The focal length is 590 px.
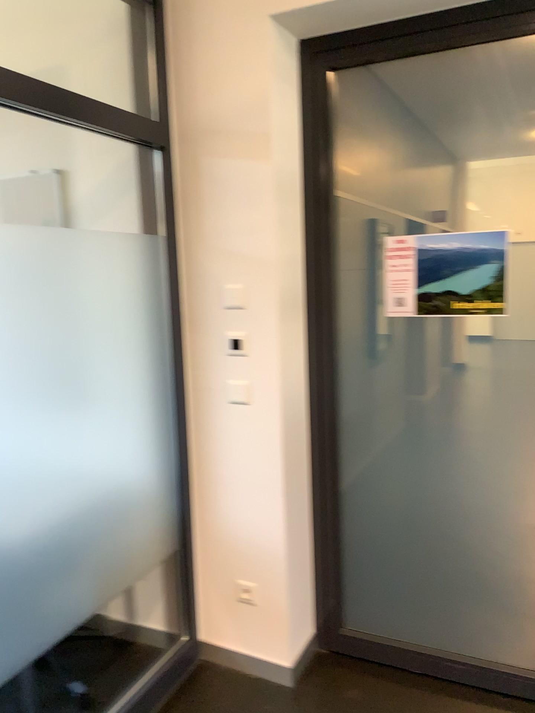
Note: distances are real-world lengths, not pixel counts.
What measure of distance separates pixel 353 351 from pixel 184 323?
2607 mm

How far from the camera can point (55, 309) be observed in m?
1.78

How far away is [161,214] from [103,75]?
583 millimetres

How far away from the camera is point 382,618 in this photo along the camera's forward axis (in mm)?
2705

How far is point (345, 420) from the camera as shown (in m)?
4.55

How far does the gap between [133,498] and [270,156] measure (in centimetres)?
136

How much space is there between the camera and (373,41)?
6.91ft

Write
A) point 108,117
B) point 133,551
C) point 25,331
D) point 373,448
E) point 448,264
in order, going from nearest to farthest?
point 25,331 → point 108,117 → point 448,264 → point 133,551 → point 373,448

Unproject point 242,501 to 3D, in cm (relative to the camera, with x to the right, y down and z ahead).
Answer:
(-9, 58, 226)

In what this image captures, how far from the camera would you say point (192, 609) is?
8.08 feet

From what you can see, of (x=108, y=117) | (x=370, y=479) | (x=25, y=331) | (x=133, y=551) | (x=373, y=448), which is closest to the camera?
(x=25, y=331)

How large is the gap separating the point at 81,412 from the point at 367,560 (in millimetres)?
1993

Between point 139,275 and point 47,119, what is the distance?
2.12 ft

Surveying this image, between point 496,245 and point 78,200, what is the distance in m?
1.61

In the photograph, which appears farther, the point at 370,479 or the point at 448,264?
the point at 370,479

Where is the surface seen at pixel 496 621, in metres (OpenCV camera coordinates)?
(1.02, 1.21, 2.64)

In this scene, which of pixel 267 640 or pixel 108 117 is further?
pixel 267 640

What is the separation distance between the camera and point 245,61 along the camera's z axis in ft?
6.67

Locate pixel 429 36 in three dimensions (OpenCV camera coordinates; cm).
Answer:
(55, -106, 202)

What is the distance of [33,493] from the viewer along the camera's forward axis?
5.67 feet

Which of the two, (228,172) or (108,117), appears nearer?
(108,117)

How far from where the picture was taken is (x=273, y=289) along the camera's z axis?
7.07 ft

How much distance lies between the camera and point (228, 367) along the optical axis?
2.21m
